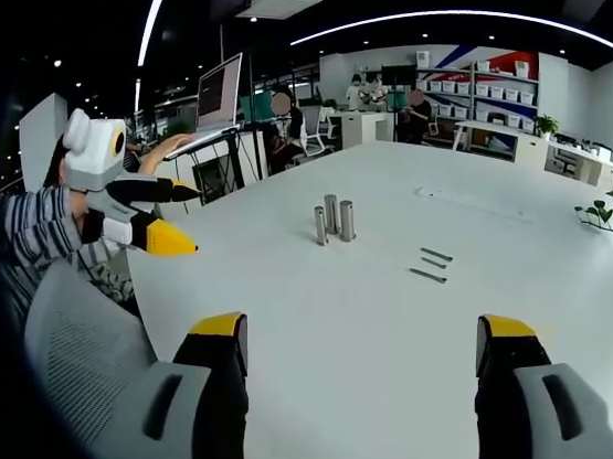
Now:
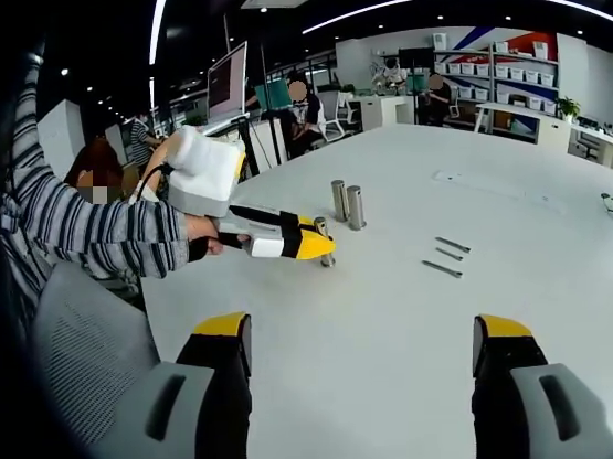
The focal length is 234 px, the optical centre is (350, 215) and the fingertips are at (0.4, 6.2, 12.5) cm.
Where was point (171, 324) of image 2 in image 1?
[164, 331]
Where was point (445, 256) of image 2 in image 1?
[430, 264]
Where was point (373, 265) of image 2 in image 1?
[364, 273]
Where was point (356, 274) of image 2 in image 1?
[346, 281]
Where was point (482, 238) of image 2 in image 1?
[464, 250]
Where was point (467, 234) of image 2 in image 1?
[450, 245]
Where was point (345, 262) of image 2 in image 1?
[335, 270]
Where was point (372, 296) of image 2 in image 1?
[365, 300]
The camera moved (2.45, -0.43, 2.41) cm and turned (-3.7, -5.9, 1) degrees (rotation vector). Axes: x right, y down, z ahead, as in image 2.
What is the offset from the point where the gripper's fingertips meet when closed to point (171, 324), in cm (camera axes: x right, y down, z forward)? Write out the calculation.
In image 1: (164, 331)
Lens distortion: too large to triangulate
Depth ≈ 20.5 cm
Right of the camera ≈ -22.5 cm
Down from the camera ≈ 13.8 cm
From the fingertips = (right, down, depth) − fingertips = (-22.5, 13.8, 20.5) − (0.4, 6.2, 12.5) = (-22.9, 7.6, 8.0) cm
Is that point where the fingertips would close? no
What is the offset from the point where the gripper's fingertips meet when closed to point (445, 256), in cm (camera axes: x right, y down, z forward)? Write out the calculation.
In image 1: (430, 264)
Lens distortion: too large to triangulate
Depth ≈ 28.0 cm
Right of the camera ≈ 12.2 cm
Down from the camera ≈ 5.2 cm
From the fingertips = (right, down, depth) − fingertips = (12.2, 5.2, 28.0) − (0.4, 6.2, 12.5) = (11.8, -1.0, 15.5) cm
Is that point where the fingertips would close? no
